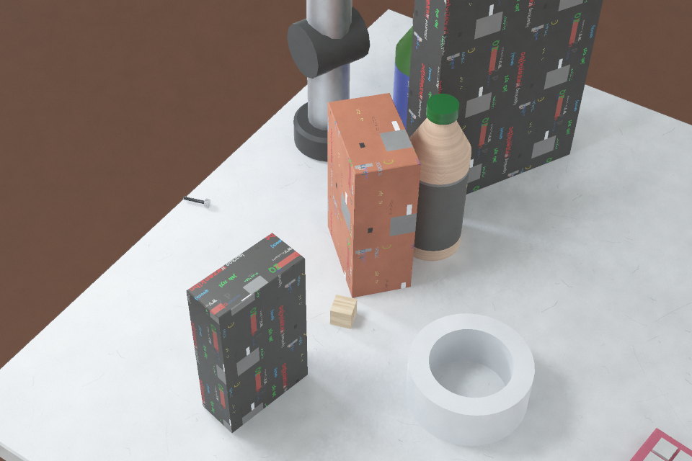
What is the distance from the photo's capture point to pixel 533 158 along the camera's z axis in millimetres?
1206

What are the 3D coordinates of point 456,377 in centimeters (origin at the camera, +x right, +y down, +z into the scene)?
(10.4, 13.7, 102.2)

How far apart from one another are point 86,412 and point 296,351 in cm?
19.9

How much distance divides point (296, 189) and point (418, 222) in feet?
0.55

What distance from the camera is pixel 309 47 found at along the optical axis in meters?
1.12

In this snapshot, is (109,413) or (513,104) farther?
(513,104)

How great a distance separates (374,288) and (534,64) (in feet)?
0.91

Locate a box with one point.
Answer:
(250, 330)

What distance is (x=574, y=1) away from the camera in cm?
106.6

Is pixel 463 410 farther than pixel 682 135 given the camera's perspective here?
No

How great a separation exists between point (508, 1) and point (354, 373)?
37.7cm

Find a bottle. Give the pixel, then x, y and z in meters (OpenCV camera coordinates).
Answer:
(440, 179), at (0.090, -0.048, 1.039)

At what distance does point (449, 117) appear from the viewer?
1006mm

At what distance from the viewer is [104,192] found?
244.2 centimetres

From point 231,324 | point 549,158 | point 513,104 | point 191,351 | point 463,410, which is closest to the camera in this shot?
point 231,324

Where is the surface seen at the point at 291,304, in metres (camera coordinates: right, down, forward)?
(-0.046, 0.063, 0.929)

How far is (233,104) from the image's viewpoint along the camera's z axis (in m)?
2.66

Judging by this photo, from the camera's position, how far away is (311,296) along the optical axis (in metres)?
1.09

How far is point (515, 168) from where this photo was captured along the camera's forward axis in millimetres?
1202
